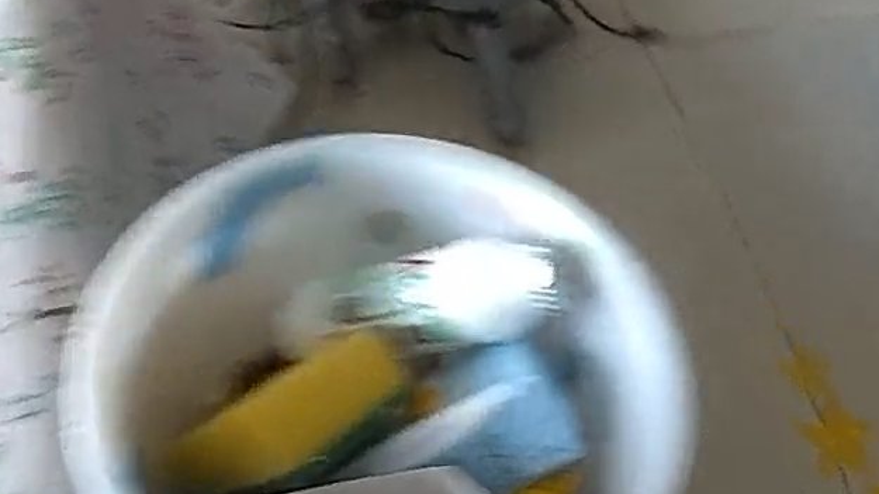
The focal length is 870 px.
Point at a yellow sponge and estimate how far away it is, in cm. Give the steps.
Position in the image: (345, 396)
Endpoints: (258, 385), (320, 479)
Size in pixels = √((320 - 258)² + (479 - 385)²) = 113 px
Physical size ≈ 3.8 cm
Depth = focal length × physical size / size in pixels = 870 × 3.8 / 113 = 29.3 cm
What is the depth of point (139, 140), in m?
0.409
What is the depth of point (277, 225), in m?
0.320
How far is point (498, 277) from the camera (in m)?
0.293
